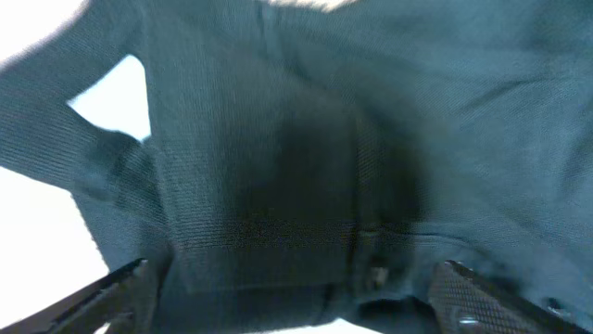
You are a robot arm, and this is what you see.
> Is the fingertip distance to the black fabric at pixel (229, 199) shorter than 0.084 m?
Yes.
